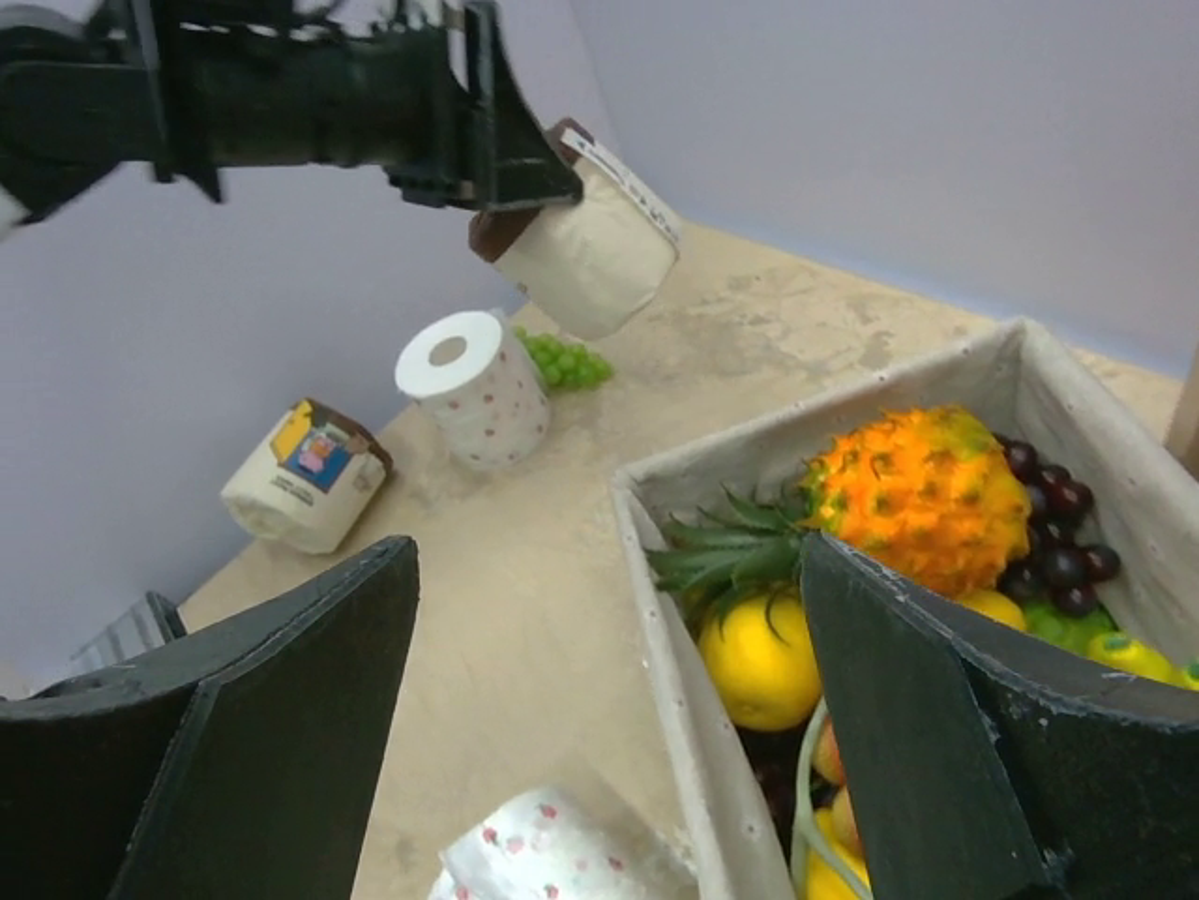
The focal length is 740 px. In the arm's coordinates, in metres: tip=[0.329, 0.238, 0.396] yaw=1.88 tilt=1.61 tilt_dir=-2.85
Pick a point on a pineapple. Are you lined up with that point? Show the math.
Pineapple: at (918, 488)
Going straight down, the gripper lands at: (798, 865)
Offset right in the image ~ 0.089 m
Offset up in the image ~ 0.130 m
Image right, in the arm's axes = (cos(yaw), sin(yaw)) = (cos(1.88), sin(1.88)) = (-0.304, 0.953)
Image up, in the arm's axes = (-sin(yaw), cos(yaw)) = (-0.953, -0.304)
Move = offset right * image right + offset up * image up = 0.089 * (-0.304, 0.953) + 0.130 * (-0.953, -0.304) = (-0.151, 0.045) m
Target = tip + move = (0.329, 0.238) + (-0.151, 0.045) = (0.178, 0.283) m
Length of the move = sqrt((-0.151)**2 + 0.045**2) = 0.158 m
Lined up (within 0.02 m)? 0.158 >= 0.02, so no
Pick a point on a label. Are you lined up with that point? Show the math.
Label: at (660, 214)
Going straight down, the gripper lands at: (798, 865)
Offset right in the image ~ -0.011 m
Offset up in the image ~ 0.358 m
Image right, in the arm's axes = (cos(yaw), sin(yaw)) = (cos(1.88), sin(1.88)) = (-0.304, 0.953)
Image up, in the arm's axes = (-sin(yaw), cos(yaw)) = (-0.953, -0.304)
Move = offset right * image right + offset up * image up = -0.011 * (-0.304, 0.953) + 0.358 * (-0.953, -0.304) = (-0.338, -0.119) m
Target = tip + move = (0.329, 0.238) + (-0.338, -0.119) = (-0.009, 0.119) m
Length of the move = sqrt((-0.338)**2 + (-0.119)**2) = 0.358 m
Lined up (within 0.02 m)? 0.358 >= 0.02, so no
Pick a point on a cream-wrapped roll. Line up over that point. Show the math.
Cream-wrapped roll: at (589, 261)
Going straight down, the gripper lands at: (798, 865)
Offset right in the image ~ -0.057 m
Offset up in the image ~ 0.312 m
Image right, in the arm's axes = (cos(yaw), sin(yaw)) = (cos(1.88), sin(1.88)) = (-0.304, 0.953)
Image up, in the arm's axes = (-sin(yaw), cos(yaw)) = (-0.953, -0.304)
Move = offset right * image right + offset up * image up = -0.057 * (-0.304, 0.953) + 0.312 * (-0.953, -0.304) = (-0.280, -0.149) m
Target = tip + move = (0.329, 0.238) + (-0.280, -0.149) = (0.049, 0.089) m
Length of the move = sqrt((-0.280)**2 + (-0.149)**2) = 0.317 m
Lined up to begin with (within 0.02 m)? 0.317 >= 0.02, so no
